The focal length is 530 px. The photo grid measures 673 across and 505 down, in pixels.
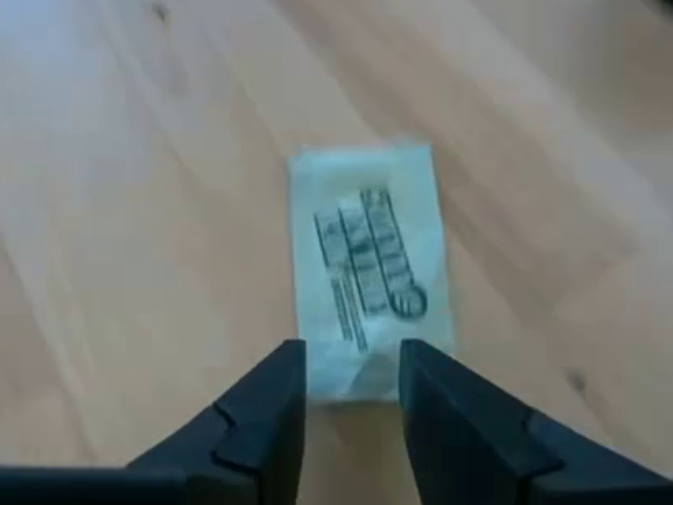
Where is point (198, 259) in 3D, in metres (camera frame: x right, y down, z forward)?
(-0.033, 0.002, 0.125)

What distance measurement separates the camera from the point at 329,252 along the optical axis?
0.127 m

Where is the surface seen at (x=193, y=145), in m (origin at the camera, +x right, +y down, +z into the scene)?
(-0.038, -0.028, 0.137)

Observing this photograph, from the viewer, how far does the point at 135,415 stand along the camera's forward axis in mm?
110

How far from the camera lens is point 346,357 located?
0.385ft

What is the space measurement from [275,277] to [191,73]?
0.215 ft

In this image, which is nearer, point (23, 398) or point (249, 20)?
point (23, 398)

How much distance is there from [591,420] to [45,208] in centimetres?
13.6

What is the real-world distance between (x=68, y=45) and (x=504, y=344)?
0.470ft

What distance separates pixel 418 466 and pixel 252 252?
61mm

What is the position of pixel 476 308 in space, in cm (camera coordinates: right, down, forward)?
(3.1, 1.3, 12.3)

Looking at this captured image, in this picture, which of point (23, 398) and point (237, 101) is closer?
point (23, 398)

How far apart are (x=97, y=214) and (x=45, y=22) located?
0.228 feet

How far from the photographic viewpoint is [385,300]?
0.123m

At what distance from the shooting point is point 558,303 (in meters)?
0.125

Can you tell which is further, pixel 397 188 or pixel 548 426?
pixel 397 188

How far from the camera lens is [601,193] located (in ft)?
0.448

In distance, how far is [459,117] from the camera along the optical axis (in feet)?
0.472

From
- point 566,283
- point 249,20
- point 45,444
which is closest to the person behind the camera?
point 45,444

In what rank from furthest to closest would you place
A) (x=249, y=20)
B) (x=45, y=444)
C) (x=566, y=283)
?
(x=249, y=20) → (x=566, y=283) → (x=45, y=444)

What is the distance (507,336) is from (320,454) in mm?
49

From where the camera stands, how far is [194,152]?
0.137 m

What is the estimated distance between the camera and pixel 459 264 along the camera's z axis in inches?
5.02
